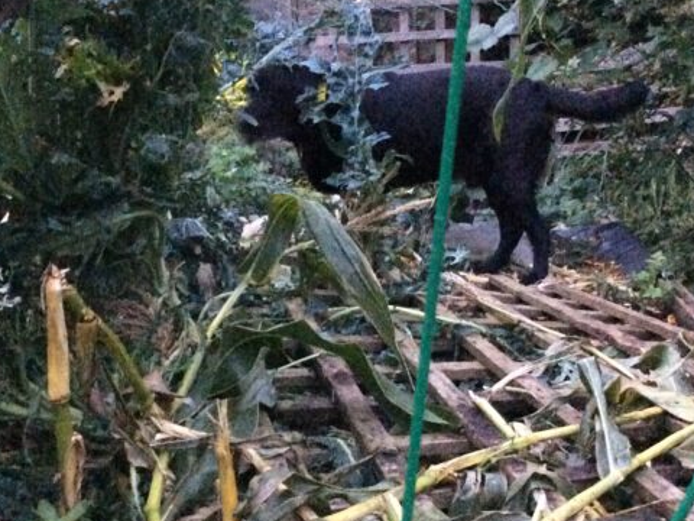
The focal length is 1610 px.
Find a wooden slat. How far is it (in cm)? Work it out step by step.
Pixel: (570, 313)
Opposite edges: (457, 278), (668, 339)
Size in pixels = √((668 − 457)² + (339 − 278)²) = 220 px
True size ≈ 47.1 cm
Distance = focal length × true size ÷ size in pixels = 1610 × 47.1 ÷ 220 = 344.7 cm
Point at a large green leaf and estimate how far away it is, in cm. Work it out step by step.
Pixel: (308, 337)
Opposite edges: (216, 349), (447, 418)
Size in pixels = √((447 − 216)² + (418 − 349)²) = 241 px
True size ≈ 40.3 cm
Distance = focal length × true size ÷ size in pixels = 1610 × 40.3 ÷ 241 = 269.2 cm
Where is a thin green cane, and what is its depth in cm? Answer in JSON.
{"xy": [427, 329], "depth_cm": 190.5}
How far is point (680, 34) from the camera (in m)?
4.602
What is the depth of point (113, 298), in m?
2.874
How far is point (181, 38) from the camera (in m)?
2.800
